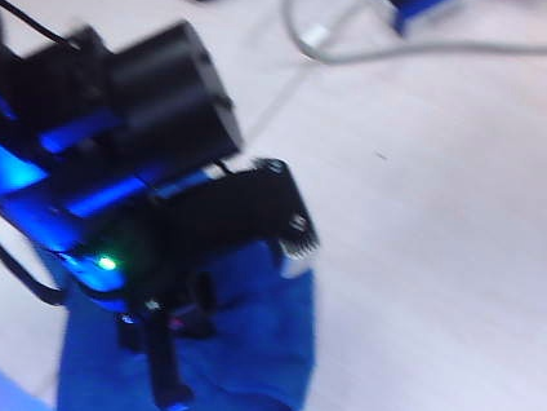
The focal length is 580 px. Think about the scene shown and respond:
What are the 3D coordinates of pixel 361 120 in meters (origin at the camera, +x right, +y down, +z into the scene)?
(0.072, -0.069, 0.483)

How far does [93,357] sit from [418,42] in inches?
14.49

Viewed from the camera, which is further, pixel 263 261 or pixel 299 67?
pixel 299 67

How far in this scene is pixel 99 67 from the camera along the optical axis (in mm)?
222

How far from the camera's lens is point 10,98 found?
0.195 m

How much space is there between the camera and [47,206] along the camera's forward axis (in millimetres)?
236

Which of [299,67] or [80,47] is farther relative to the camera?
[299,67]

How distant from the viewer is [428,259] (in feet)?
1.395

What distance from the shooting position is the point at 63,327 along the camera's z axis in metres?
0.409

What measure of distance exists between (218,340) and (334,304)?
8.6 centimetres

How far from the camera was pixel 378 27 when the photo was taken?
0.526 metres

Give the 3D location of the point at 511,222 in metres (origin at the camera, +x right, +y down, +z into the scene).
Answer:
(0.175, 0.013, 0.435)

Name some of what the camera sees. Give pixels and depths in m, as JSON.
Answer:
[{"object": "rag", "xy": [252, 366], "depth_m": 0.375}]

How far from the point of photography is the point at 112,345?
39.0 centimetres

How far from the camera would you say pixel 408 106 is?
48.7 cm

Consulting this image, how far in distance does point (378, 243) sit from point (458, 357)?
0.314 feet

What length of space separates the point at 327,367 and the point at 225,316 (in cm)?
7.7
